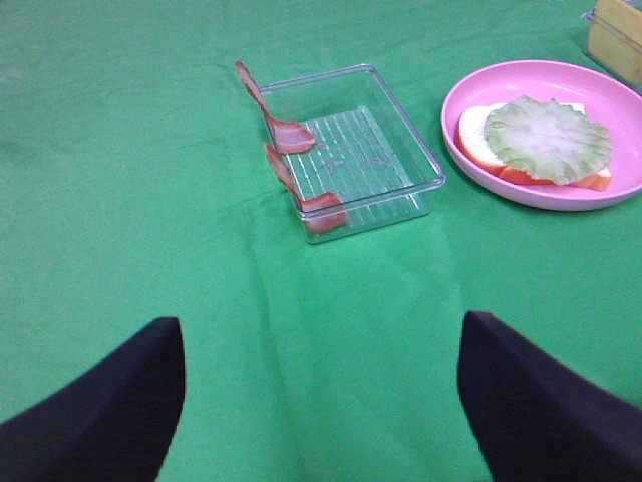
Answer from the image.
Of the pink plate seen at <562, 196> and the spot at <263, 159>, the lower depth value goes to the pink plate seen at <562, 196>.
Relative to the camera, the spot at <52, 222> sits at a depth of 48cm.
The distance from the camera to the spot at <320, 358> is 38cm.
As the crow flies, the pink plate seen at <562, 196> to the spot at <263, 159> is 29cm.
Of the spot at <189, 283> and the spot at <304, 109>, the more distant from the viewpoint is the spot at <304, 109>.
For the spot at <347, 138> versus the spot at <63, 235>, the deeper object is the spot at <347, 138>.
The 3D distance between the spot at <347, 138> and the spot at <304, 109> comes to 6cm.
